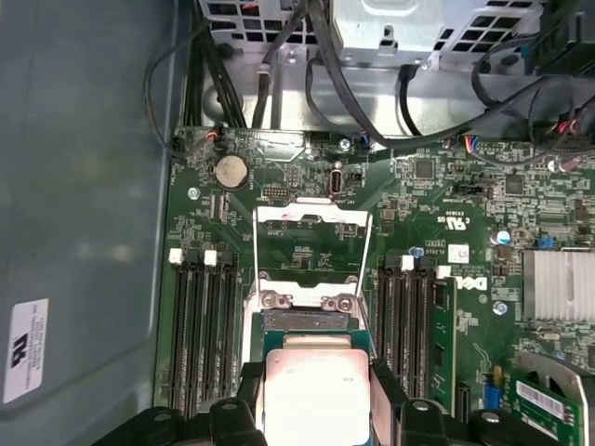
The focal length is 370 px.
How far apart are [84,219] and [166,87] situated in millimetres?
117

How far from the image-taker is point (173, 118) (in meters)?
0.24

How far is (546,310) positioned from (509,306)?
1.9 cm

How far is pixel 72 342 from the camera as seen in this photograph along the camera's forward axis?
144 mm

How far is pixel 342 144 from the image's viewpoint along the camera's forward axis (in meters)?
0.23

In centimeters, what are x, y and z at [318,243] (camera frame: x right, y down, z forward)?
(1.4, 1.1, 23.2)

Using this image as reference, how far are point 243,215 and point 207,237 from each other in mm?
26

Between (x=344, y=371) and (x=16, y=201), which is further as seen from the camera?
(x=344, y=371)

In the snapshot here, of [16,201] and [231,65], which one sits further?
[231,65]

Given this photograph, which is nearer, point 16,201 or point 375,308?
point 16,201

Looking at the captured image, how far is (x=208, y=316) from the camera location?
0.22 meters

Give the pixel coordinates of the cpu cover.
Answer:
(314, 208)

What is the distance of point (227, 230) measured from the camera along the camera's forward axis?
9.15 inches

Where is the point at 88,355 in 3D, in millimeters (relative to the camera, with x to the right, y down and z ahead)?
(-87, 54, 155)

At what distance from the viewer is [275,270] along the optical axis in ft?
0.76

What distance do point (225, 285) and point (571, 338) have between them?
21.7 cm

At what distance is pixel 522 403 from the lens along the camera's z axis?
0.631 feet

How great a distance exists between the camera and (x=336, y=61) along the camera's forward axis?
17.1 cm
